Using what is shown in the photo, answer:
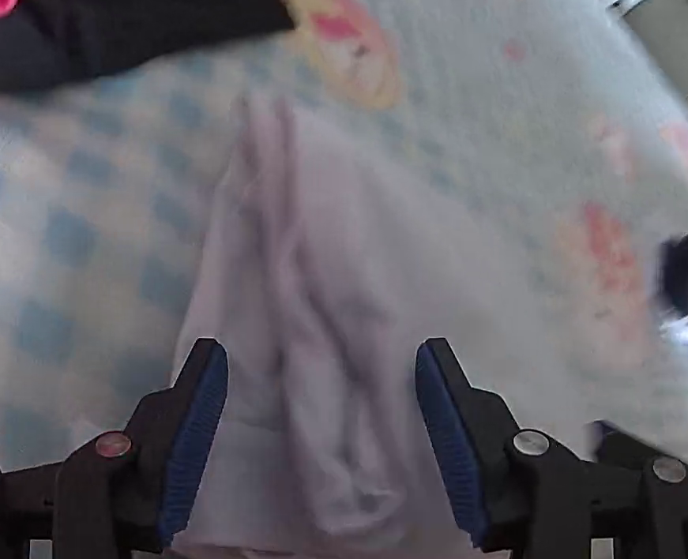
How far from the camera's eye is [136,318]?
122 millimetres

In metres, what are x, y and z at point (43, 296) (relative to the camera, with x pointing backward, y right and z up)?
(-0.108, -0.076, -0.006)

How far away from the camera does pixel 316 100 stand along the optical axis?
22.8cm

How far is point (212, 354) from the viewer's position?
0.349ft

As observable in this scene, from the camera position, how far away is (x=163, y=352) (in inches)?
4.93

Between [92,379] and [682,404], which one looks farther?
[682,404]

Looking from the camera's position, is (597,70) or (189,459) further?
(597,70)

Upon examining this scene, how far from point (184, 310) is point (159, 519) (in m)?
0.077

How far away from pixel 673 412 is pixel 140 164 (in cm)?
41.2

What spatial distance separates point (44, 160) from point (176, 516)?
10.5cm

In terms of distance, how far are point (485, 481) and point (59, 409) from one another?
3.88 inches

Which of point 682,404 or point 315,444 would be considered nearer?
point 315,444

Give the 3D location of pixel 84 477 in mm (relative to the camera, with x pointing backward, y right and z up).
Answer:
(-66, -41, -33)

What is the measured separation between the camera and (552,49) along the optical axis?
524 millimetres

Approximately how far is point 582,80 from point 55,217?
634mm

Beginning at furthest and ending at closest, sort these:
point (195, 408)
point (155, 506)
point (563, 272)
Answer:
point (563, 272)
point (195, 408)
point (155, 506)

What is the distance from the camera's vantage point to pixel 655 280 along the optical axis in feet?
1.387

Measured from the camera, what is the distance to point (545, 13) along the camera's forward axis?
1.953 feet

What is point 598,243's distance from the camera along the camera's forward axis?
364 millimetres

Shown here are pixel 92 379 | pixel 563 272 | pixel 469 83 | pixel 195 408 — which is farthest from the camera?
pixel 469 83

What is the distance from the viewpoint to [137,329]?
122mm

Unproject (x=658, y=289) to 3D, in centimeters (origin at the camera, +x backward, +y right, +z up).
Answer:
(-41.7, 31.6, -1.9)

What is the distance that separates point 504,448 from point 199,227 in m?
0.111
